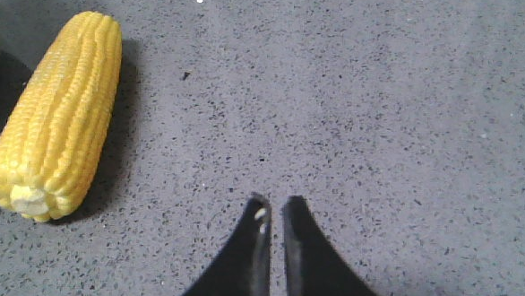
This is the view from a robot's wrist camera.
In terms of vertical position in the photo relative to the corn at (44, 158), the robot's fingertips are further down.
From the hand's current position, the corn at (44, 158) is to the left.
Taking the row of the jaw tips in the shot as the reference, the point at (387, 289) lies below it.
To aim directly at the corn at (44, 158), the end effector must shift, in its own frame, down.
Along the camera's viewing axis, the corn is 21 centimetres out.
